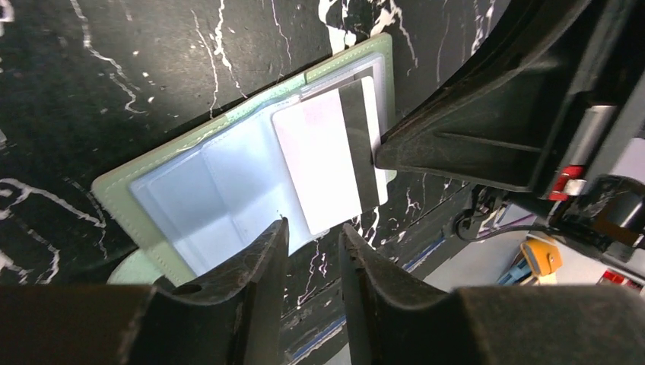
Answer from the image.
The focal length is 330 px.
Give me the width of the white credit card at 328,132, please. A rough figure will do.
approximately 5 centimetres
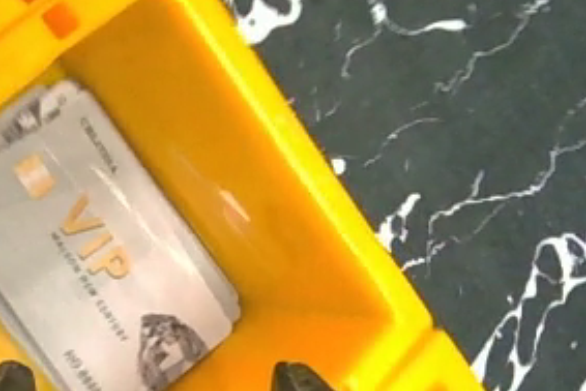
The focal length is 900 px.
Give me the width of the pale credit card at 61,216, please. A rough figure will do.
approximately 6 centimetres
